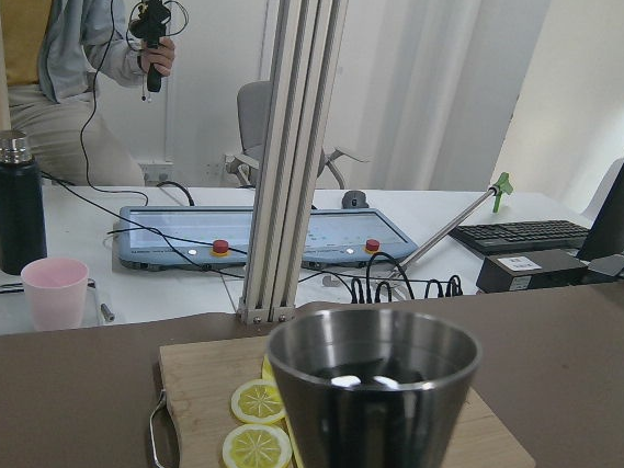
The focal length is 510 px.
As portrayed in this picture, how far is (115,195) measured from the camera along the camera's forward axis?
118.0 cm

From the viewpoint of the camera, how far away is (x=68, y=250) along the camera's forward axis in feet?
3.057

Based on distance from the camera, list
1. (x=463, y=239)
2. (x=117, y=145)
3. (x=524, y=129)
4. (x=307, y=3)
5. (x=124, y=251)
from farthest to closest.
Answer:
(x=524, y=129), (x=117, y=145), (x=463, y=239), (x=124, y=251), (x=307, y=3)

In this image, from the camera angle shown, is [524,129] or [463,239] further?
[524,129]

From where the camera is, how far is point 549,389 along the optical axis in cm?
61.9

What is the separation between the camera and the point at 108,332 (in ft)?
1.927

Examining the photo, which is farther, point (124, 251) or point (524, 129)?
point (524, 129)

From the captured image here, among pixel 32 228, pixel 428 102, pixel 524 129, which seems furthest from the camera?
pixel 428 102

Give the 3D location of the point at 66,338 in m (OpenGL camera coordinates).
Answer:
(-0.271, -0.115, -0.567)

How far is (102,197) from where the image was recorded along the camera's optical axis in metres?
1.156

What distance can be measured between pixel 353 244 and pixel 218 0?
167.4 cm

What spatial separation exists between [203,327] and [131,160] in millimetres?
826

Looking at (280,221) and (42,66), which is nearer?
(280,221)

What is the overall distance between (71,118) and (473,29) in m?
1.909

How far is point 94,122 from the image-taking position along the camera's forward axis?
1.334m

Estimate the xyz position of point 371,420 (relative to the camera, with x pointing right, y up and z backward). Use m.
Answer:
(0.023, -0.071, -0.193)

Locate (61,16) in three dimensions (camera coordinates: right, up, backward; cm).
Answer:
(-66.7, 58.0, -138.5)

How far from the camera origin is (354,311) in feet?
0.814

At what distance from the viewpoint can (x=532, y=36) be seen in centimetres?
218.3

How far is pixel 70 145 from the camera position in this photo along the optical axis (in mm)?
1288

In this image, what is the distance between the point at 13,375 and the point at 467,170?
2.357 metres

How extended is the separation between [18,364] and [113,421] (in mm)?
129

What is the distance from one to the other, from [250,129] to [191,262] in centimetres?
123.4
